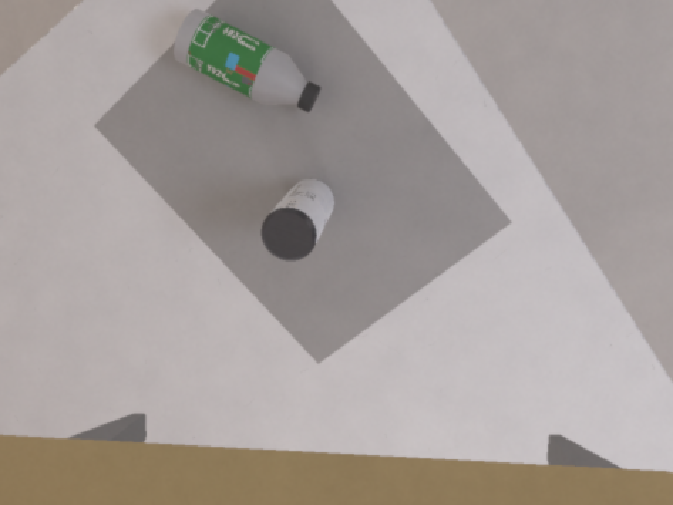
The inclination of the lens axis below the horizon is 69°.
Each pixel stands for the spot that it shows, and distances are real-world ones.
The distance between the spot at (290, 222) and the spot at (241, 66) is 169 millimetres.
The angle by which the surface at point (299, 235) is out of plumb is 90°.
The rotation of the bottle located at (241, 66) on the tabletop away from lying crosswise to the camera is 26°.
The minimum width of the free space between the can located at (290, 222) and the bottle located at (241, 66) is 77 millimetres.
